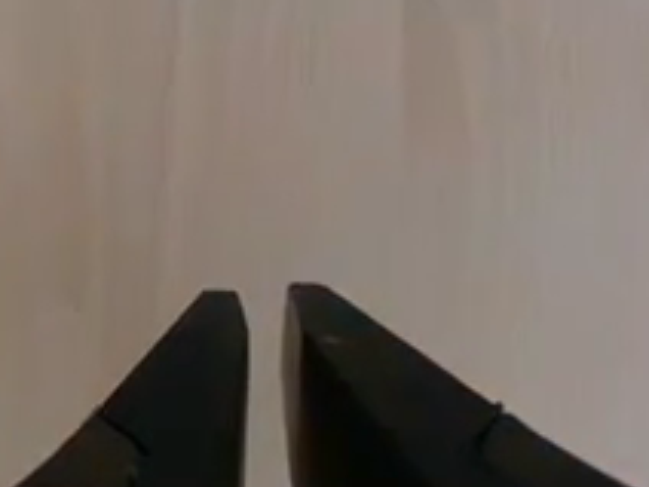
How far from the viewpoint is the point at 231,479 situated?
0.219ft

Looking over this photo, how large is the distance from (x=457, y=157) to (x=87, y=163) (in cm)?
6.0

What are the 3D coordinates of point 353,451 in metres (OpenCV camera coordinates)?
(0.002, 0.016, 0.080)

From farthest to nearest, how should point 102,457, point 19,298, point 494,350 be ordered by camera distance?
1. point 494,350
2. point 19,298
3. point 102,457

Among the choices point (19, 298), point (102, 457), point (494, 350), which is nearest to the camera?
point (102, 457)

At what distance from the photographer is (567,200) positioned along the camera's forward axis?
17.2cm

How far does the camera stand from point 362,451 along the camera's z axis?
0.08 m

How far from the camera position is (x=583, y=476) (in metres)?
0.07

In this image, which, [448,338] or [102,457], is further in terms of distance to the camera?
[448,338]

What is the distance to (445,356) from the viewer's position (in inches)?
6.44

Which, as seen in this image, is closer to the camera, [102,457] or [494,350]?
[102,457]

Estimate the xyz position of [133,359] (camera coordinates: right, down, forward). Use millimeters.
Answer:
(-28, 17, 143)

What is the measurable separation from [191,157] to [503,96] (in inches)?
2.13

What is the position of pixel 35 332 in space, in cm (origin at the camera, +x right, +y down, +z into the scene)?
(-4.1, 1.3, 13.7)

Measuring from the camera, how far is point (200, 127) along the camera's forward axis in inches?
5.75

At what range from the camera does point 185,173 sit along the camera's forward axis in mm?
145

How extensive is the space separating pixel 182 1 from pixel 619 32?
7.7 centimetres

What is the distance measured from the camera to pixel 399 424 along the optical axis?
75mm

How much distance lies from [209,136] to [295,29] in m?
0.02

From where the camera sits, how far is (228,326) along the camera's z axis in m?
0.09

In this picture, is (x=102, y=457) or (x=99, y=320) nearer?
(x=102, y=457)

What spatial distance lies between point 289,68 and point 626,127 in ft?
0.20
